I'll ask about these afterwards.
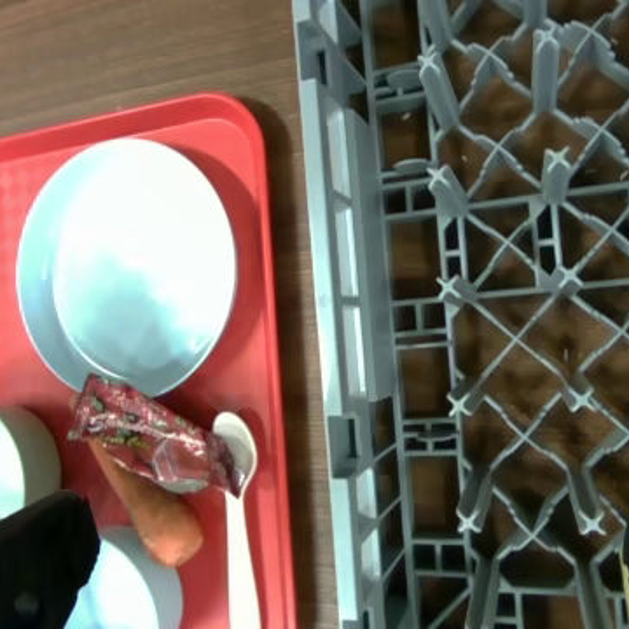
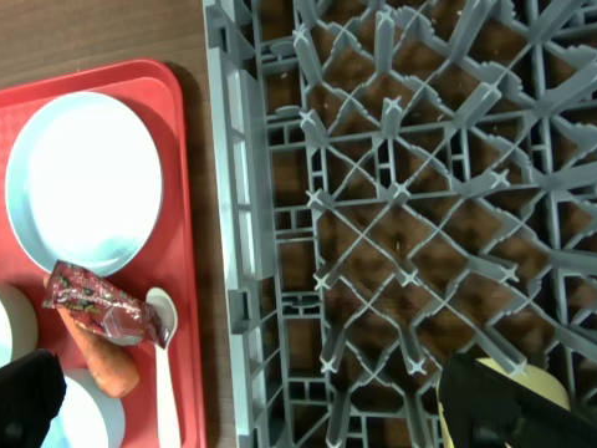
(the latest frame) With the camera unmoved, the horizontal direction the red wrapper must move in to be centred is right.
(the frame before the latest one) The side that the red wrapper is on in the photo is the left.
